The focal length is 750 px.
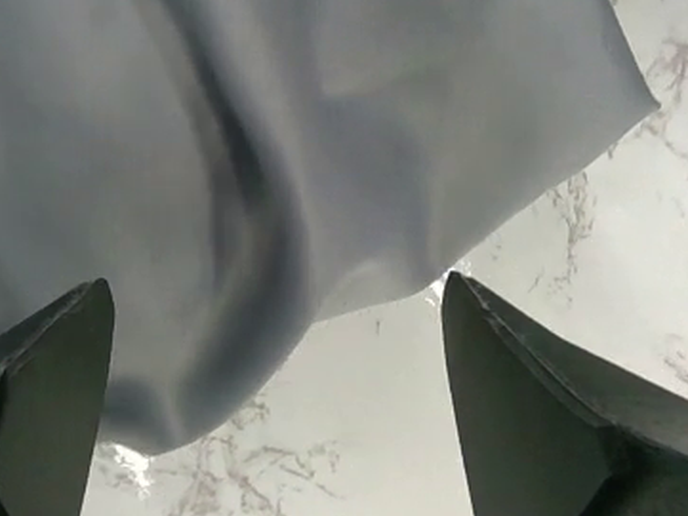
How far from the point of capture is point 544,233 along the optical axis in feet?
0.940

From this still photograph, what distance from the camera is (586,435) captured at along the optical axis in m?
0.083

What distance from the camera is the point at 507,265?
0.285 metres

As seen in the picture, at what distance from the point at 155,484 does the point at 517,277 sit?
0.152 metres

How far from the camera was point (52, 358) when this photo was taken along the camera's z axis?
10.8cm

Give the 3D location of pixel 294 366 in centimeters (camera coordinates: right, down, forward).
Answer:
(-1.8, 3.9, 27.5)

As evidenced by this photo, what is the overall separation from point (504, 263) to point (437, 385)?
0.169 feet

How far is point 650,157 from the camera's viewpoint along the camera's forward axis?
0.292 meters

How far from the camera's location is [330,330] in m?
0.276

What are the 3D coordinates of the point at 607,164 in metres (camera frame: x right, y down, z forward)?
(0.099, -0.036, 0.290)

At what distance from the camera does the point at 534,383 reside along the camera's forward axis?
0.323 ft

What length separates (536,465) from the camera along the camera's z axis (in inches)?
3.92

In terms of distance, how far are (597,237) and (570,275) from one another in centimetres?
1.8

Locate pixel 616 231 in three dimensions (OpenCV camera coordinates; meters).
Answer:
(0.102, -0.011, 0.290)

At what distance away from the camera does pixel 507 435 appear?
4.39 inches
